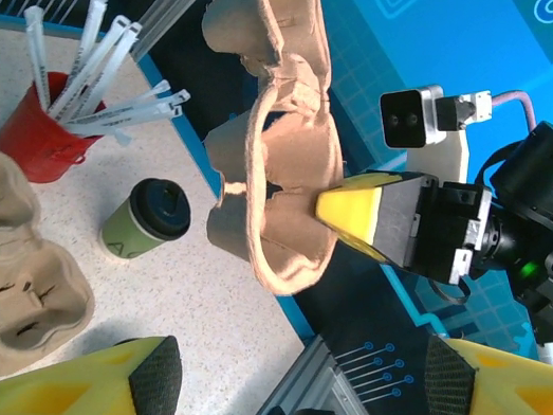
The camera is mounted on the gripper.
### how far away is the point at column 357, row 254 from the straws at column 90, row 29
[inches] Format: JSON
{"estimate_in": 22.3}

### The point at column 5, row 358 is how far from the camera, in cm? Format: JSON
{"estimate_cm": 35.5}

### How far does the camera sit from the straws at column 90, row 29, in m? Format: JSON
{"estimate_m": 0.503}

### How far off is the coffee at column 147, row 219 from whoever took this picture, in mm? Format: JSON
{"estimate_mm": 517}

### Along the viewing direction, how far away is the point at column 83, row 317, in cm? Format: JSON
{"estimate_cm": 41.5}

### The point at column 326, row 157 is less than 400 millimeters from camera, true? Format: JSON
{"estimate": true}

